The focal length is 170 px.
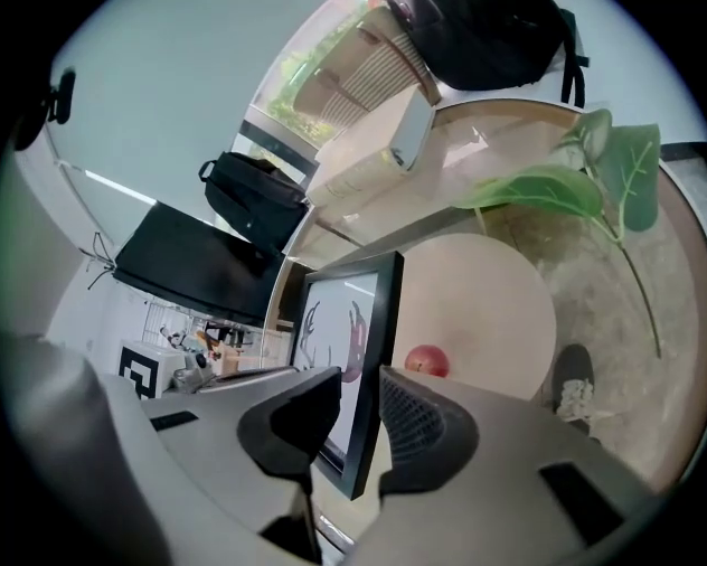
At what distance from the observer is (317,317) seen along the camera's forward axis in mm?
178

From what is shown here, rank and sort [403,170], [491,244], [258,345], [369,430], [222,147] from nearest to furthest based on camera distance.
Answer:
[369,430]
[403,170]
[491,244]
[222,147]
[258,345]

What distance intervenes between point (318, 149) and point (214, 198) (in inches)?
20.67

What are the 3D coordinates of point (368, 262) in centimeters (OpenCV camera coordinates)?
(1.3, -1.7, 14.0)

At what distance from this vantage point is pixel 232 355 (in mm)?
1178

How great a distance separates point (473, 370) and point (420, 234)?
0.538m

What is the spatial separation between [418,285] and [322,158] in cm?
47.7

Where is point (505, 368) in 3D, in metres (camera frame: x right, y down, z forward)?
(0.259, 0.148, 0.211)

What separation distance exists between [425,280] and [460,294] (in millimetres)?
95

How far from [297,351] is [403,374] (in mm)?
144

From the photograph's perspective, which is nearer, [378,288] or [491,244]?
[378,288]

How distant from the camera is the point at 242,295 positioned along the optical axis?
0.705 metres

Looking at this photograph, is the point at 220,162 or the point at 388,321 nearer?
the point at 388,321

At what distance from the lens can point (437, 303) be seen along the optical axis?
0.355 metres

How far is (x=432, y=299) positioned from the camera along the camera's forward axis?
0.369 meters

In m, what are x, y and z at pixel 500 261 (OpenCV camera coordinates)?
(0.296, -0.044, 0.275)

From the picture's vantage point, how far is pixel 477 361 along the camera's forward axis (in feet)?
0.822

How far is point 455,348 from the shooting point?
0.288 metres

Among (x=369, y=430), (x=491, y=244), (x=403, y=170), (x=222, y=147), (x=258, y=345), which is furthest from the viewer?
(x=258, y=345)

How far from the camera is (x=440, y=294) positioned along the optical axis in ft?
1.171

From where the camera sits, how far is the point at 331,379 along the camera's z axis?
0.094m

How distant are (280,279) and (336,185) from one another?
267 millimetres
